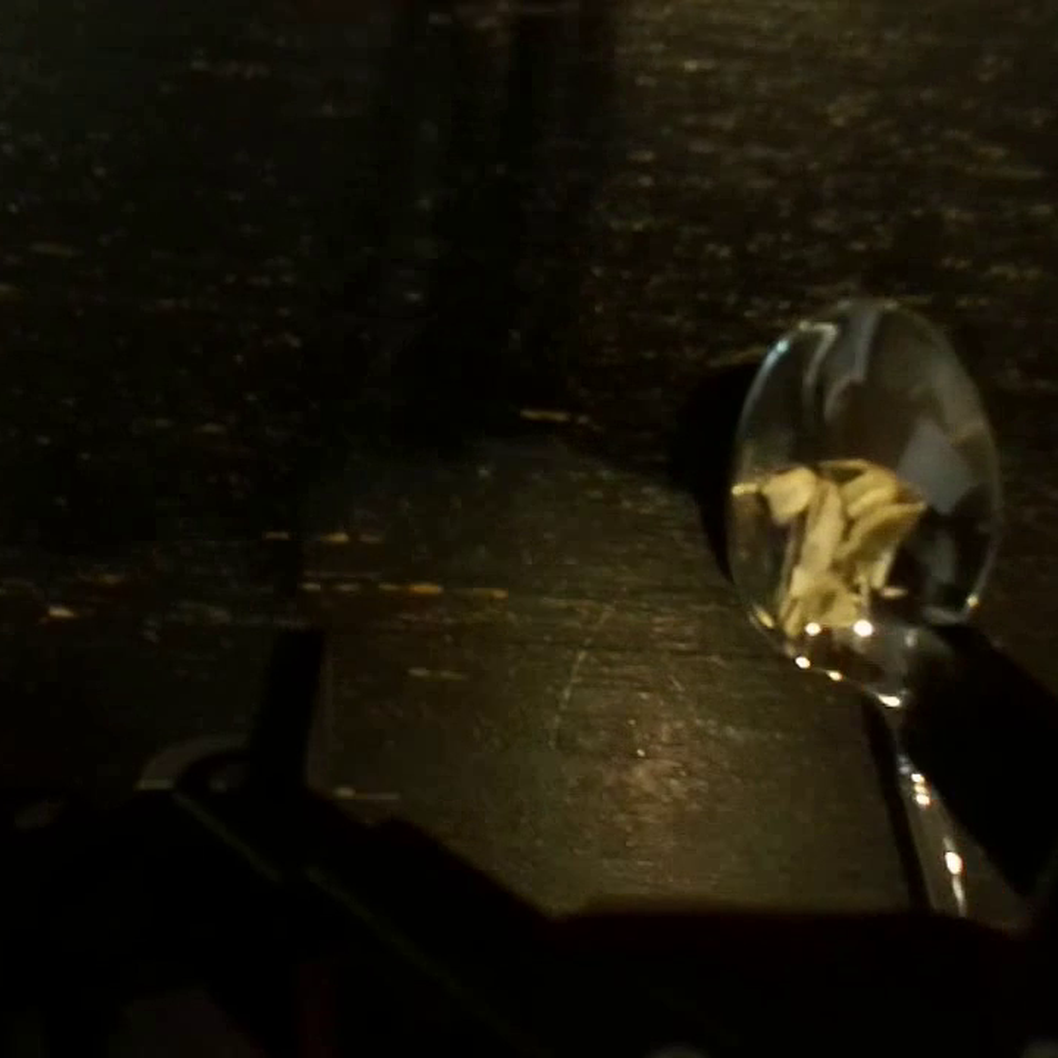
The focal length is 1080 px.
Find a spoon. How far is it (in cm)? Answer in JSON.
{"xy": [861, 479], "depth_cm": 16.6}
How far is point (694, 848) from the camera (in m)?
0.20
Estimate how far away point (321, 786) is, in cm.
19.5
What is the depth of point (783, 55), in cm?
16.2
